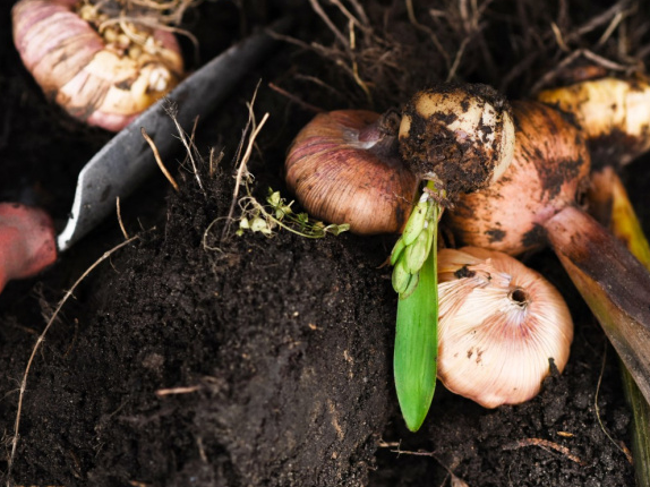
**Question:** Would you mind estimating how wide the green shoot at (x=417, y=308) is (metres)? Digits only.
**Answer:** 0.012

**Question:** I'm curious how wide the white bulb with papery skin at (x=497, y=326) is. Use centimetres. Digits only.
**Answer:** 5.3

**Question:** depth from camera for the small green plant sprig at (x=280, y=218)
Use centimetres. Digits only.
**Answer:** 34.2

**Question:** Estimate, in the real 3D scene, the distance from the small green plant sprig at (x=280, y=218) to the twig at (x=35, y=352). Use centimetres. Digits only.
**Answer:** 10.1

